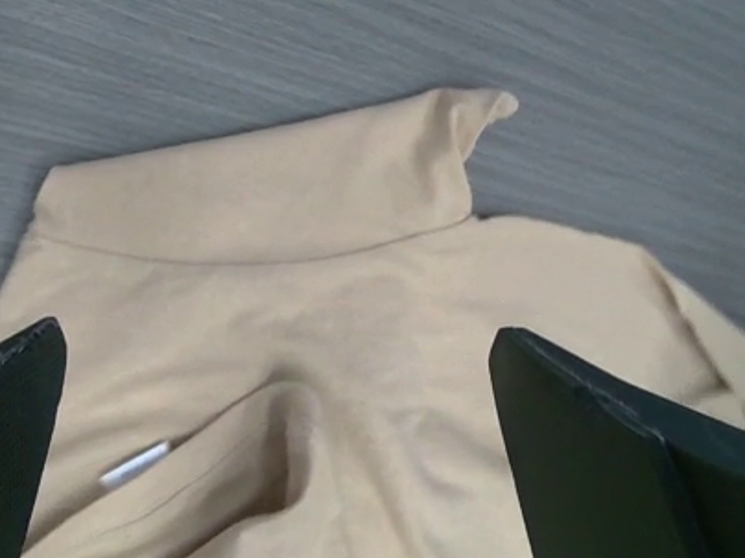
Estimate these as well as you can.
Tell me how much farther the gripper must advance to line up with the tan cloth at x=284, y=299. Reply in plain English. Roughly 116 mm ahead of the tips.
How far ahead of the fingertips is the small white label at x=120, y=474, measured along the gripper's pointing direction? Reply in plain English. The small white label at x=120, y=474 is 43 mm ahead.
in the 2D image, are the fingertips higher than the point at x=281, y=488 Yes.
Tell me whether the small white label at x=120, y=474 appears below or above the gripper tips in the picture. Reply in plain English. In the picture, the small white label at x=120, y=474 is below the gripper tips.
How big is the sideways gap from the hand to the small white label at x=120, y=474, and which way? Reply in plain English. Probably 74 mm to the left.
